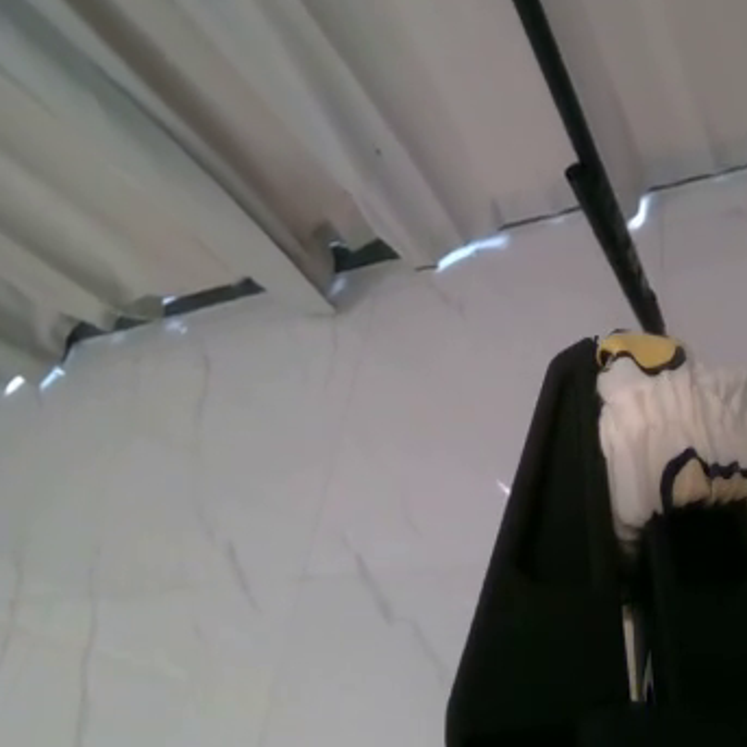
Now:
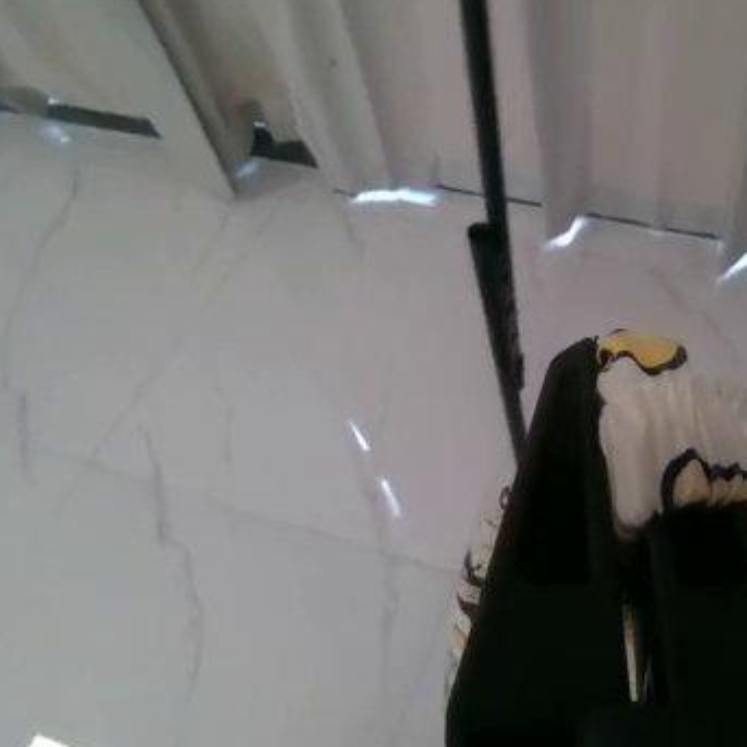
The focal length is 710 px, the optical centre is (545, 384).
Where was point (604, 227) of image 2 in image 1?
[670, 194]
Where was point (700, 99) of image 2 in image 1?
[711, 31]
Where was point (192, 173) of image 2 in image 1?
[295, 305]
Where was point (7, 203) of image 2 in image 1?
[160, 395]
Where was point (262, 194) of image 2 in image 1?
[358, 301]
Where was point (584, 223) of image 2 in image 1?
[650, 199]
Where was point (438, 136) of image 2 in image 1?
[489, 179]
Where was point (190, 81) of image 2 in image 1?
[268, 225]
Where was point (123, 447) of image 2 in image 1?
[325, 553]
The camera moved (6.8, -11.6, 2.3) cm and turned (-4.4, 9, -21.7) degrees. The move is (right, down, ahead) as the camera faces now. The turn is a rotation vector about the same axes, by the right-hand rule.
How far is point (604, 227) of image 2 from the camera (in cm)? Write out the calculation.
In image 1: (670, 194)
Lens distortion: small
Without the rotation = (670, 194) rotated by (4.4, -9, 21.7) degrees = (632, 180)
Shift in y = 180 - 227 = -47 px
Pixels from centre = 180 - 384 = -204 px
Depth = (focal length * move down - pixels from centre * move ahead) / shift = (710 * (-11.6) - (-204) * 2.3) / (-47) = (-8236 - (-469.2)) / (-47) = -7766.8 / (-47) = 165.3 cm
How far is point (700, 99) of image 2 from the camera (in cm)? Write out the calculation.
In image 1: (711, 31)
Lens distortion: small
Without the rotation = (711, 31) rotated by (4.4, -9, 21.7) degrees = (731, 44)
Shift in y = 44 - 99 = -55 px
Pixels from centre = 44 - 384 = -340 px
Depth = (focal length * move down - pixels from centre * move ahead) / shift = (710 * (-11.6) - (-340) * 2.3) / (-55) = (-8236 - (-782)) / (-55) = -7454 / (-55) = 135.5 cm
